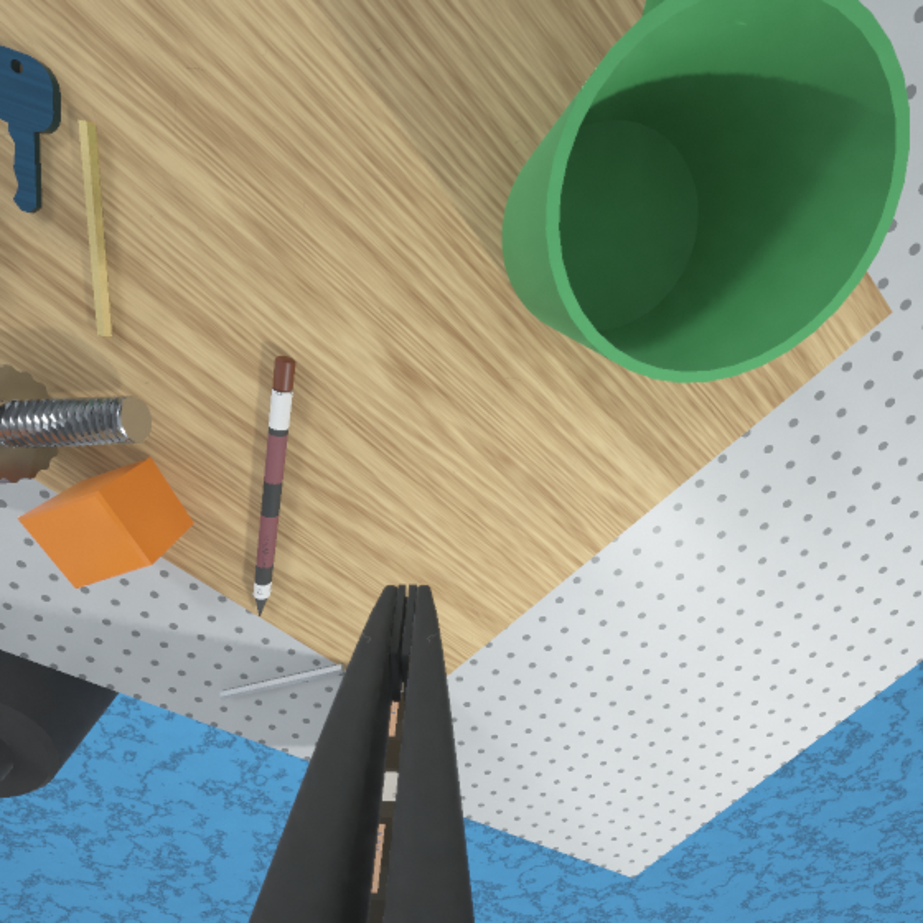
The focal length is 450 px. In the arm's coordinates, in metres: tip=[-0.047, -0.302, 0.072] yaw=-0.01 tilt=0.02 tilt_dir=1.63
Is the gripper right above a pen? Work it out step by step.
Pen: pixel (274, 477)
Spot straight below the gripper: (424, 459)
Offset right in the image ≈ -0.071 m
Offset up in the image ≈ -0.006 m
Image right, in the arm's axes = (cos(yaw), sin(yaw)) = (cos(-0.01), sin(-0.01)) = (1.000, -0.010)
Image up, in the arm's axes = (-sin(yaw), cos(yaw)) = (0.010, 1.000)
Move = offset right * image right + offset up * image up = -0.071 * (1.000, -0.010) + (-0.006) * (0.010, 1.000) = (-0.071, -0.005) m
New position = tip + move = (-0.047, -0.302) + (-0.071, -0.005) = (-0.118, -0.307) m
Distance to move = sqrt((-0.071)^2 + (-0.005)^2) = 0.071 m
Lined up (within 0.02 m)? 0.071 >= 0.02, so no
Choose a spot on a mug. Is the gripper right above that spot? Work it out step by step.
Mug: pixel (714, 185)
Spot straight below the gripper: (424, 459)
Offset right in the image ≈ 0.108 m
Offset up in the image ≈ 0.115 m
Image right, in the arm's axes = (cos(yaw), sin(yaw)) = (cos(-0.01), sin(-0.01)) = (1.000, -0.010)
Image up, in the arm's axes = (-sin(yaw), cos(yaw)) = (0.010, 1.000)
Move = offset right * image right + offset up * image up = 0.108 * (1.000, -0.010) + 0.115 * (0.010, 1.000) = (0.109, 0.114) m
New position = tip + move = (-0.047, -0.302) + (0.109, 0.114) = (0.062, -0.188) m
Distance to move = sqrt(0.109^2 + 0.114^2) = 0.158 m
Lined up (within 0.02 m)? 0.158 >= 0.02, so no
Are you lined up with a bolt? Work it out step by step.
Bolt: pixel (58, 424)
Spot straight below the gripper: (424, 459)
Offset right in the image ≈ -0.140 m
Offset up in the image ≈ 0.029 m
Image right, in the arm's axes = (cos(yaw), sin(yaw)) = (cos(-0.01), sin(-0.01)) = (1.000, -0.010)
Image up, in the arm's axes = (-sin(yaw), cos(yaw)) = (0.010, 1.000)
Move = offset right * image right + offset up * image up = -0.140 * (1.000, -0.010) + 0.029 * (0.010, 1.000) = (-0.140, 0.030) m
New position = tip + move = (-0.047, -0.302) + (-0.140, 0.030) = (-0.187, -0.272) m
Distance to move = sqrt((-0.140)^2 + 0.030^2) = 0.143 m
Lined up (within 0.02 m)? 0.143 >= 0.02, so no
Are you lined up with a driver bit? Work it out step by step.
Driver bit: pixel (96, 226)
Spot straight below the gripper: (424, 459)
Offset right in the image ≈ -0.125 m
Offset up in the image ≈ 0.099 m
Image right, in the arm's axes = (cos(yaw), sin(yaw)) = (cos(-0.01), sin(-0.01)) = (1.000, -0.010)
Image up, in the arm's axes = (-sin(yaw), cos(yaw)) = (0.010, 1.000)
Move = offset right * image right + offset up * image up = -0.125 * (1.000, -0.010) + 0.099 * (0.010, 1.000) = (-0.124, 0.100) m
New position = tip + move = (-0.047, -0.302) + (-0.124, 0.100) = (-0.171, -0.202) m
Distance to move = sqrt((-0.124)^2 + 0.100^2) = 0.159 m
Lined up (within 0.02 m)? 0.159 >= 0.02, so no
